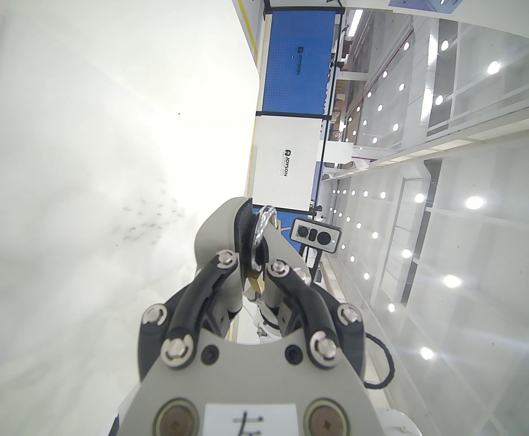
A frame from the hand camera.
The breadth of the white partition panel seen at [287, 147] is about 0.909 m.
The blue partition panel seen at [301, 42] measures 0.899 m across.
